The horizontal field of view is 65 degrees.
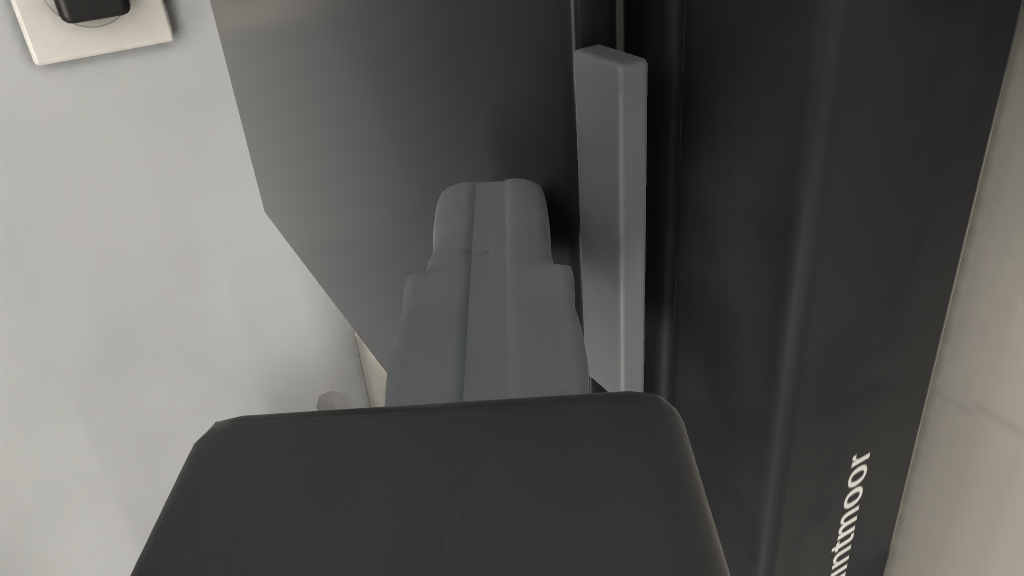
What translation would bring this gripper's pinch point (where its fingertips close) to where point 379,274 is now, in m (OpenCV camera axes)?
(-0.046, 0.010, 0.132)

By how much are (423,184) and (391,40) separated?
40 millimetres

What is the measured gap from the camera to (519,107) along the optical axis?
0.162 m

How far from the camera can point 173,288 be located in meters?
0.601

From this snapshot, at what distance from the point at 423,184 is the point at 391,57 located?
0.035m

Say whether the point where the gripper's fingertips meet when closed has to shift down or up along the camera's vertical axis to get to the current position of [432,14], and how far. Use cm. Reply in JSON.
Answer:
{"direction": "up", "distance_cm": 4.8}

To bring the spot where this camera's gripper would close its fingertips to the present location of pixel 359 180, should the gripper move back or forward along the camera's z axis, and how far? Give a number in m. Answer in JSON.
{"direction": "forward", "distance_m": 0.116}

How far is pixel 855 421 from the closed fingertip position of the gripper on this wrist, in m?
0.087

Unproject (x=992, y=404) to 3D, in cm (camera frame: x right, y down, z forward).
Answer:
(10.2, 2.5, 17.0)

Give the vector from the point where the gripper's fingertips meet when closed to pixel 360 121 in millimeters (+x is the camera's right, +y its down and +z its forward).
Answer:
(-45, -39, 92)

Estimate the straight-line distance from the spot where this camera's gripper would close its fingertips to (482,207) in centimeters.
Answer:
1.6

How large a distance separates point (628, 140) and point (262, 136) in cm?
32.8

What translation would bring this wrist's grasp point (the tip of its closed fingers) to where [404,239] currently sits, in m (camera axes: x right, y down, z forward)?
(-0.031, -0.001, 0.091)

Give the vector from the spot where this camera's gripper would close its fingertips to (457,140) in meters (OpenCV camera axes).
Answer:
(-0.009, -0.021, 0.027)

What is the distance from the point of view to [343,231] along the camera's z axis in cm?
32.9

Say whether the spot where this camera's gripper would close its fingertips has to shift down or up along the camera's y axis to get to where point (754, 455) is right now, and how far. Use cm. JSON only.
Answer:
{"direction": "down", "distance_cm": 4.9}

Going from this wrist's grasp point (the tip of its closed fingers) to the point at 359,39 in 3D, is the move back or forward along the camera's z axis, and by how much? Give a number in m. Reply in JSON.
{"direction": "forward", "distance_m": 0.068}

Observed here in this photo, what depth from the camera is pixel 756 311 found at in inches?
5.93

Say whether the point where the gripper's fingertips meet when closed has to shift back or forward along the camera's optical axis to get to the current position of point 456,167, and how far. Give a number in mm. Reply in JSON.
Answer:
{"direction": "forward", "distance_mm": 33}

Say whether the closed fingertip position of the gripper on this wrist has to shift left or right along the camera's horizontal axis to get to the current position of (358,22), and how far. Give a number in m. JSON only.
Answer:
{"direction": "left", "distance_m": 0.041}
